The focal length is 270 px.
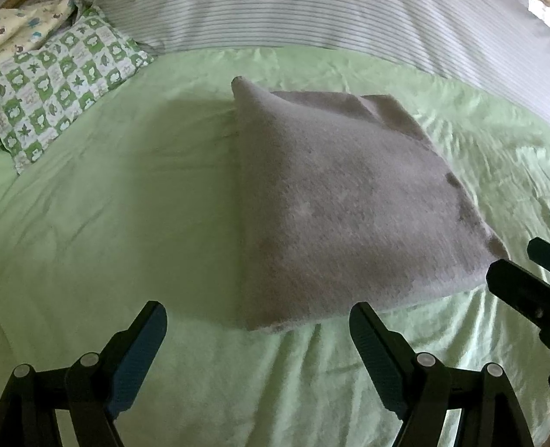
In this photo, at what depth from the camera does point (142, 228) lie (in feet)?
0.87

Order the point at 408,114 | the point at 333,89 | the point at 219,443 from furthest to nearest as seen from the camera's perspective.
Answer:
the point at 333,89 → the point at 408,114 → the point at 219,443

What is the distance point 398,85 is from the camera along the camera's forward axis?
16.61 inches

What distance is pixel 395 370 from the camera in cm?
6.6

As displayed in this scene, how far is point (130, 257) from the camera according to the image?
24.4 cm

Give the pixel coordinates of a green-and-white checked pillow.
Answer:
(59, 78)

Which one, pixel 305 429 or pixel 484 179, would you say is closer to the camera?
pixel 305 429

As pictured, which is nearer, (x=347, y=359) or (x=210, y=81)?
(x=347, y=359)

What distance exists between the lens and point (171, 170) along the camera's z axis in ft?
1.06

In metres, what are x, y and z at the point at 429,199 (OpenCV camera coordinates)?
(0.144, -0.023, 0.217)

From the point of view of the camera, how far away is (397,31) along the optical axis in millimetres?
409

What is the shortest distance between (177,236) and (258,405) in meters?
0.18

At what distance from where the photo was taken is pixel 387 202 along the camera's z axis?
0.21 m

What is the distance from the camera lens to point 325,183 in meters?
0.21

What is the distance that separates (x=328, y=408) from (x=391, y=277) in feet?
0.35

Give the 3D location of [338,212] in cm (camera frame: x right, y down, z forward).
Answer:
(5.0, -0.8, 20.4)

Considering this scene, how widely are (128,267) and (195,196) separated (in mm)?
109

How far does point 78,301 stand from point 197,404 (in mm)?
163
